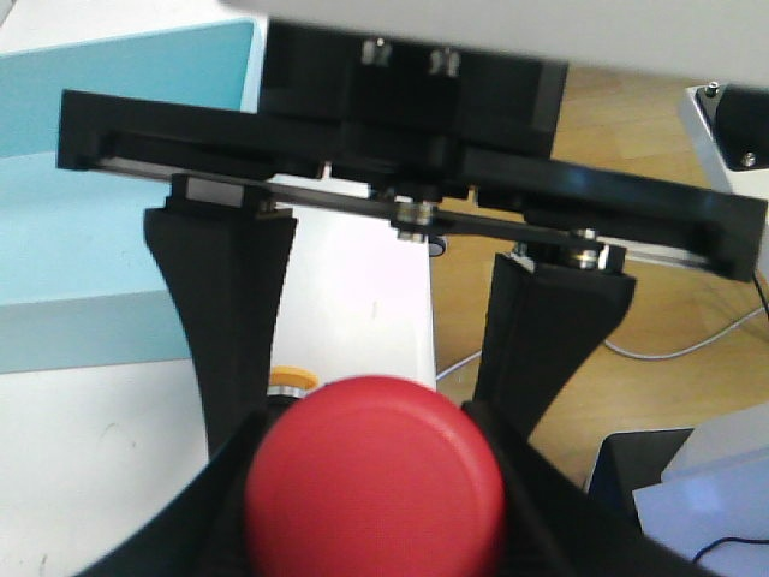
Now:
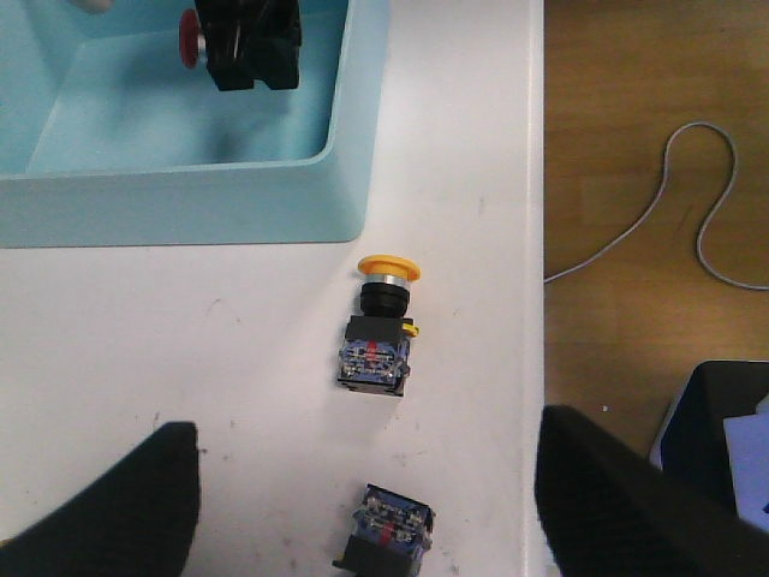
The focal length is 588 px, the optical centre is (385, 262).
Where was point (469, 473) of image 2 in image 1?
out of view
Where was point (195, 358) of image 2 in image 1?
[86, 491]
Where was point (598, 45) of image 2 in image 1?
hidden
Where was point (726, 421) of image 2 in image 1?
[635, 493]
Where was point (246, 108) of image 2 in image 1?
hidden
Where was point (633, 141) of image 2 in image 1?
hidden
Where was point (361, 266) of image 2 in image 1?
hidden
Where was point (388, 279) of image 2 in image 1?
[287, 390]
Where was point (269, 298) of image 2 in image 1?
[167, 418]
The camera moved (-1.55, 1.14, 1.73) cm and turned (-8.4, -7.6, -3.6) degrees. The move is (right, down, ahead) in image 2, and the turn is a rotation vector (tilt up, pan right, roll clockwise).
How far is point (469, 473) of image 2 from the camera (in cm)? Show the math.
Match in image 1: out of view, so can't triangulate
Depth by eye ≈ 32.9 cm
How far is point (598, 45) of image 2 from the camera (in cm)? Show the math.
Match in image 1: hidden, so can't triangulate
Depth by eye ≈ 139.0 cm
